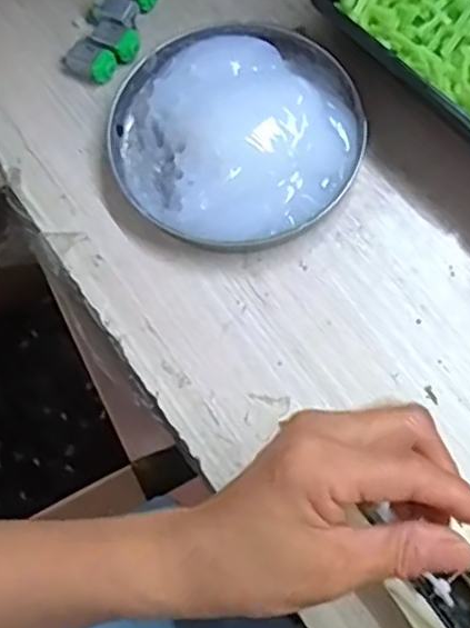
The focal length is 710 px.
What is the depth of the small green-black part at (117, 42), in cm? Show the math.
Endpoints: (97, 24), (137, 55)
Real span ≈ 3.2 cm
Apparent span = √((137 − 97)² + (55 − 24)²) = 51 px
Distance = focal length × real span ÷ apparent span = 710 × 3.2 ÷ 51 = 44.5 cm
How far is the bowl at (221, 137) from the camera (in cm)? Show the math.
Endpoints: (106, 135), (367, 135)
Real span ≈ 15.1 cm
Apparent span = 367 − 106 = 261 px
Distance = focal length × real span ÷ apparent span = 710 × 15.1 ÷ 261 = 41.1 cm
